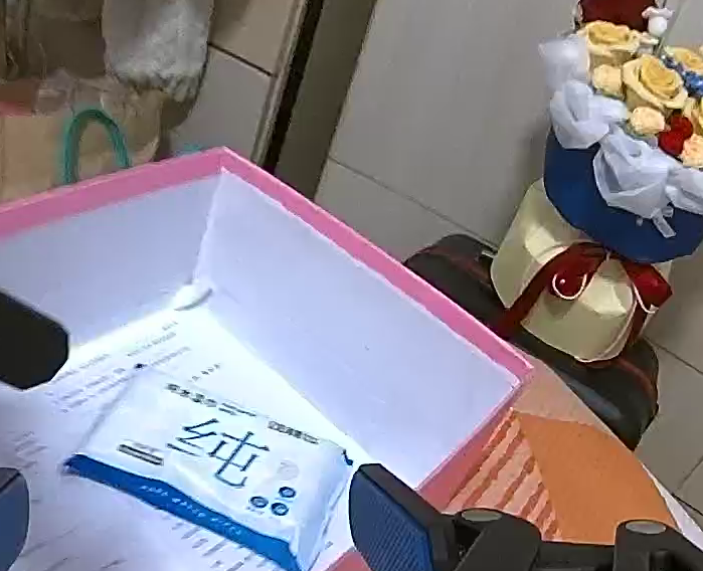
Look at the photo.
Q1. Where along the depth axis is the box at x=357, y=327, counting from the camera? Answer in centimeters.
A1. approximately 37.8 cm

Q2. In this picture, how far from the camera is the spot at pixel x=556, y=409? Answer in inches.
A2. approximately 20.6 in

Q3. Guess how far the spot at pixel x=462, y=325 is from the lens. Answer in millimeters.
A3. approximately 342 mm

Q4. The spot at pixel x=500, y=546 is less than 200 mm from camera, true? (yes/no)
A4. yes

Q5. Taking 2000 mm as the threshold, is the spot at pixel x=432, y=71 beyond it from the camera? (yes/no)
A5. no

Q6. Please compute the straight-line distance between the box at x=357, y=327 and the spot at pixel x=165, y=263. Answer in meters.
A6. approximately 0.116 m

